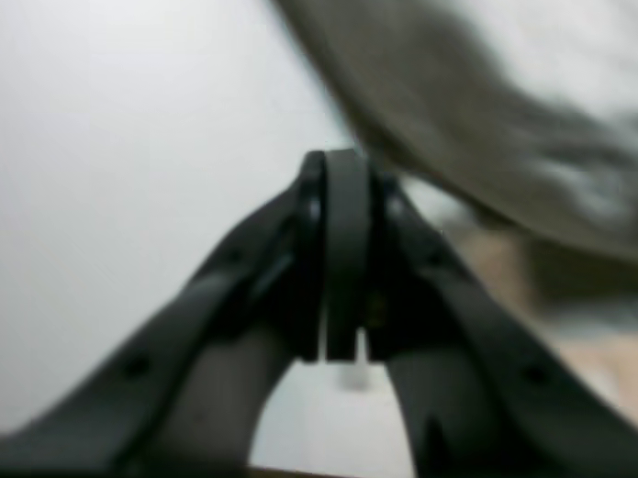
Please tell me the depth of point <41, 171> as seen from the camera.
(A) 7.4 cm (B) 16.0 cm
B
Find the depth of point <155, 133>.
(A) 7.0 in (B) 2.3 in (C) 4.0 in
A
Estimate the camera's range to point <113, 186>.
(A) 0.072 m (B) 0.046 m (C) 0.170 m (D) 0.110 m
C
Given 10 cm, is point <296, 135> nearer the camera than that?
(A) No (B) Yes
A
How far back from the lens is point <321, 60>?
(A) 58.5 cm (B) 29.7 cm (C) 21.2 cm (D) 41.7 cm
C
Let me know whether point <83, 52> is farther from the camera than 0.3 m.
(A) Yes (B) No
B
